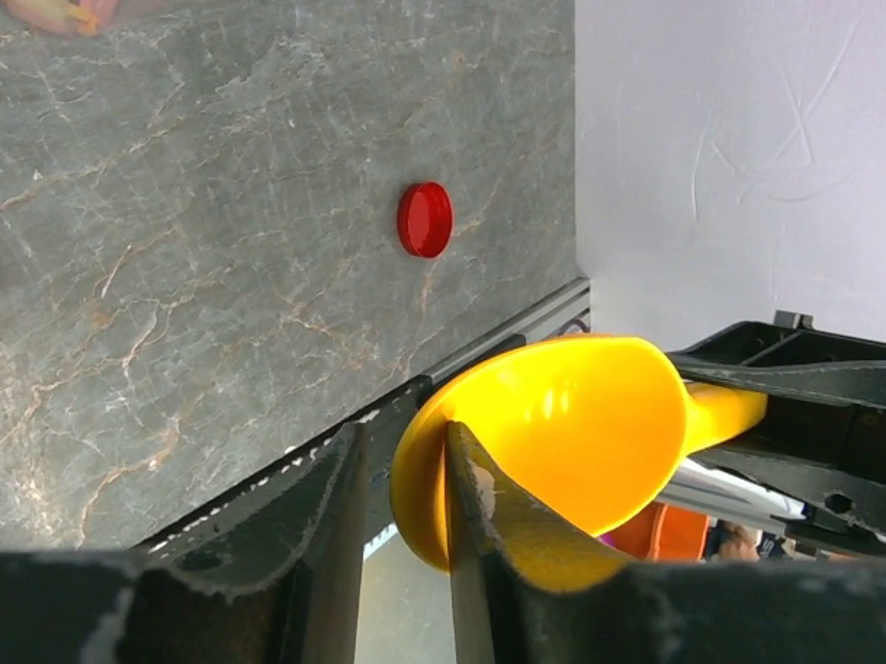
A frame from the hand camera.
Question: Side offset from my fingertips to the scoop? A rough figure will do.
Answer: Right 5 centimetres

Question: Determine if the end effector, advanced 5 centimetres along its pointing direction, would still be short of the scoop.
Answer: No

